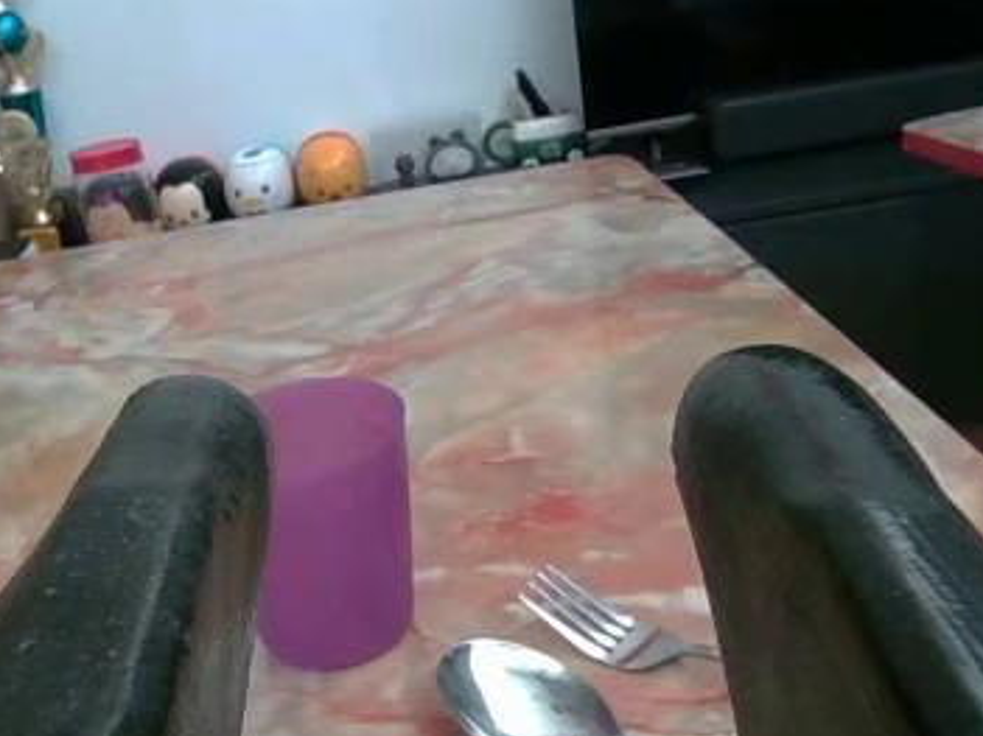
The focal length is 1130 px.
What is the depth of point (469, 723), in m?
0.330
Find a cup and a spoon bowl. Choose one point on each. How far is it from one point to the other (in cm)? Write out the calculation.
Cup: at (331, 519), depth: about 35.3 cm
Spoon bowl: at (519, 706), depth: about 32.4 cm
Difference in the image plane: about 7.5 cm
Depth difference = 35.3 - 32.4 = 2.9 cm
Distance = sqrt(difference in the image plane^2 + depth difference^2) = sqrt(7.5^2 + 2.9^2) = 8.0 cm
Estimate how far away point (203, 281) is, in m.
0.859
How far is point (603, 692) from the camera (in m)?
0.353
